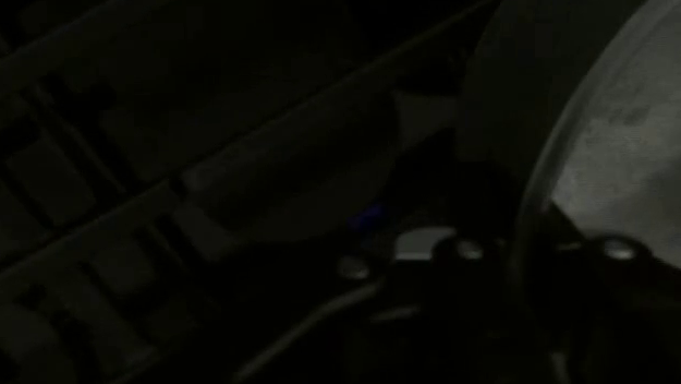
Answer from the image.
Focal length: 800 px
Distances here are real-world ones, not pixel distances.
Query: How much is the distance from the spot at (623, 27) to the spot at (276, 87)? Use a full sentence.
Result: The distance separating the spot at (623, 27) and the spot at (276, 87) is roughly 5.5 in.
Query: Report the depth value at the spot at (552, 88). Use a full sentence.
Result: The distance between the camera and the spot at (552, 88) comes out to 5.6 in.
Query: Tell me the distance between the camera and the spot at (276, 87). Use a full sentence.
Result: Along the camera's viewing axis, the spot at (276, 87) is 9.9 in out.
